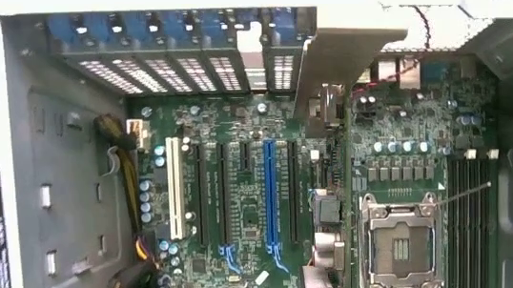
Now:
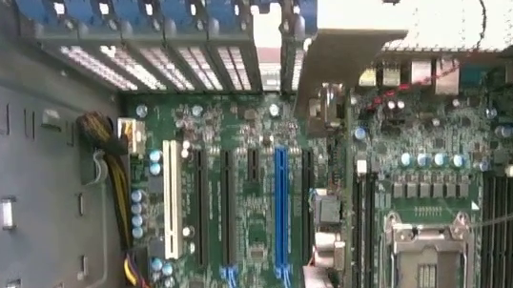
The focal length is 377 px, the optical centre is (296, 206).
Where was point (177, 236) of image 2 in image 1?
[181, 219]
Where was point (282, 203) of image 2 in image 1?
[271, 188]
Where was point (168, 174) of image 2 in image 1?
[171, 166]
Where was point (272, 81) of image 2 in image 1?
[258, 82]
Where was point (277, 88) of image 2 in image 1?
[264, 88]
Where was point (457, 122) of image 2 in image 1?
[422, 113]
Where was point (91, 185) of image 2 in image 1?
[106, 176]
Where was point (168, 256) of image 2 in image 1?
[173, 237]
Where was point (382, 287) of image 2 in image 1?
[362, 260]
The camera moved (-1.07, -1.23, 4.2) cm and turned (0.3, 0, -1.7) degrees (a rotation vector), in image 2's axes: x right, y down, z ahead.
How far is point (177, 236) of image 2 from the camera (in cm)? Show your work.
Same point in image 1: (181, 219)
Lens distortion: small
Without the rotation = (181, 219) rotated by (-0.3, 0, 1.7) degrees = (181, 218)
Parallax in y = 218 - 236 = -18 px
Pixels from centre = 218 - 206 = 12 px
Depth = (focal length * move down - pixels from centre * move ahead) / parallax = (377 * (-1.23) - 12 * 4.2) / (-18) = (-463.71 - 50.4) / (-18) = -514.11 / (-18) = 28.6 cm
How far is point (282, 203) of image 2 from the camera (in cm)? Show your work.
Same point in image 1: (271, 188)
Lens distortion: small
Without the rotation = (271, 188) rotated by (-0.3, 0, 1.7) degrees = (272, 189)
Parallax in y = 189 - 203 = -14 px
Pixels from centre = 189 - 206 = -17 px
Depth = (focal length * move down - pixels from centre * move ahead) / parallax = (377 * (-1.23) - (-17) * 4.2) / (-14) = (-463.71 - (-71.4)) / (-14) = -392.31 / (-14) = 28.0 cm
